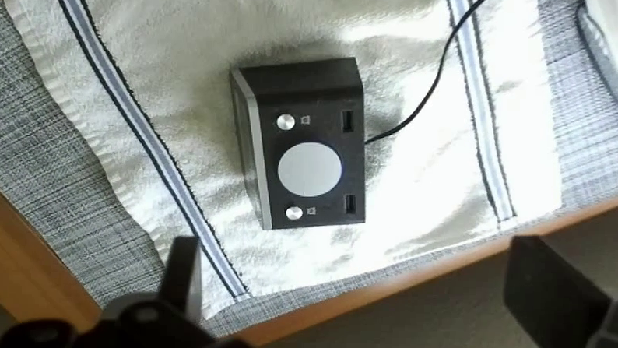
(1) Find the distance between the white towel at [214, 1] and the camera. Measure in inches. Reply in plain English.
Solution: The depth at the white towel at [214, 1] is 14.3 inches.
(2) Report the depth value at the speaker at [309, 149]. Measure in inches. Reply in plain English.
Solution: The camera sees the speaker at [309, 149] at a depth of 14.0 inches.
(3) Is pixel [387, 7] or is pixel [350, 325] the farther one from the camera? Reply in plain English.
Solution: Between pixel [387, 7] and pixel [350, 325], the greater distance from the camera belongs to pixel [350, 325].
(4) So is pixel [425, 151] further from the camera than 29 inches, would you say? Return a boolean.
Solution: false
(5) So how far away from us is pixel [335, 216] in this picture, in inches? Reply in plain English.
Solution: From where the picture was taken, pixel [335, 216] is about 15.3 inches away.
